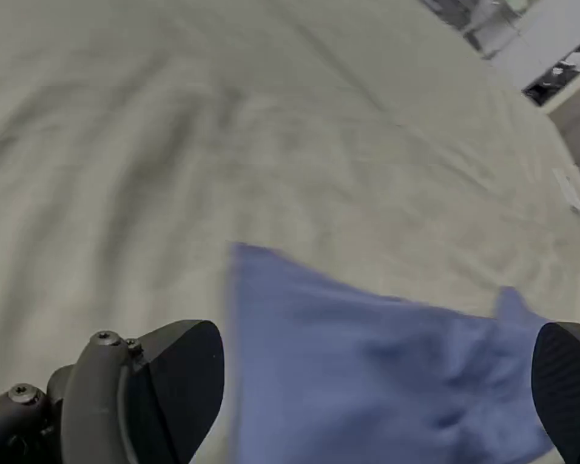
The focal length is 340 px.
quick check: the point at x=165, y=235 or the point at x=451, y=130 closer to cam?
the point at x=165, y=235
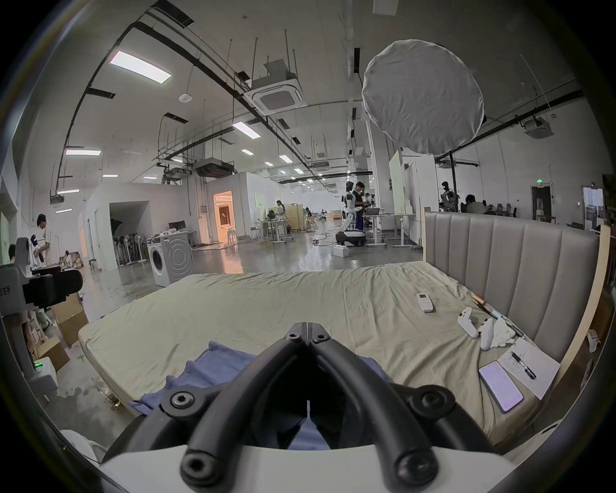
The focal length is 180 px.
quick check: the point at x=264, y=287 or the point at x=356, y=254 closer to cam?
the point at x=264, y=287
